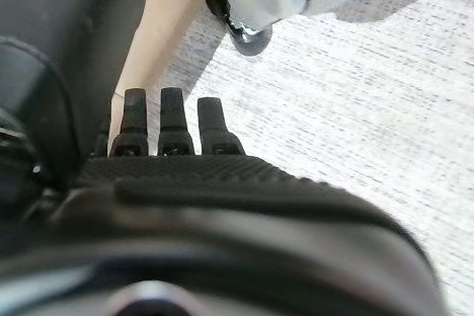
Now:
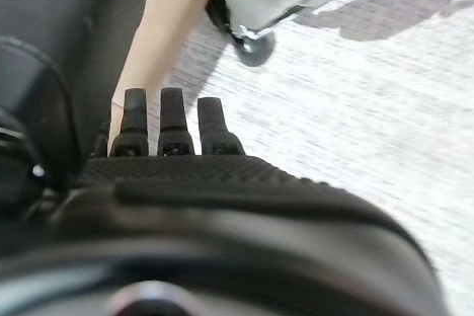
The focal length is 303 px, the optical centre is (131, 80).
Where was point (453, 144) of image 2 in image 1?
[433, 132]
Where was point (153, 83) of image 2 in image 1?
[154, 75]
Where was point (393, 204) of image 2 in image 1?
[373, 185]
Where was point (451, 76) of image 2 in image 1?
[436, 68]
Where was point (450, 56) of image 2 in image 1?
[437, 48]
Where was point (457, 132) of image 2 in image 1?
[437, 120]
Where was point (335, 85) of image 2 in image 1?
[326, 74]
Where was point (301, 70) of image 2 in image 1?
[295, 59]
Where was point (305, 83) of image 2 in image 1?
[298, 72]
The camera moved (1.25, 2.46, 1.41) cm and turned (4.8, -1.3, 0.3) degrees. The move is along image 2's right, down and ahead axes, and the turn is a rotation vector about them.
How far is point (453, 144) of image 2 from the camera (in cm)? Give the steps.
Match in image 1: (433, 132)
Lens distortion: small
Corrected for the turn = (433, 132) rotated by (-4.8, 1.3, -0.3) degrees = (453, 158)
Disparity in y = 158 − 144 = 14 px
Pixels from centre = 158 − 80 = 78 px
Depth = (focal length × move down − pixels from centre × move ahead) / disparity = (303 × 2.46 − 78 × 1.41) / 14 = (745.38 − 109.98) / 14 = 635.4 / 14 = 45.4 cm
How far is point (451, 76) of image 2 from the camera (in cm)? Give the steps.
Match in image 1: (436, 68)
Lens distortion: small
Corrected for the turn = (436, 68) rotated by (-4.8, 1.3, -0.3) degrees = (450, 92)
Disparity in y = 92 − 76 = 16 px
Pixels from centre = 92 − 80 = 12 px
Depth = (focal length × move down − pixels from centre × move ahead) / disparity = (303 × 2.46 − 12 × 1.41) / 16 = (745.38 − 16.92) / 16 = 728.46 / 16 = 45.5 cm
